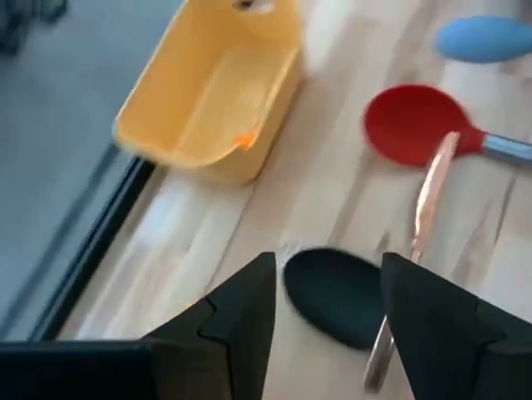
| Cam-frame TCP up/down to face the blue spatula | Up |
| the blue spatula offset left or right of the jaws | 0.18m right |
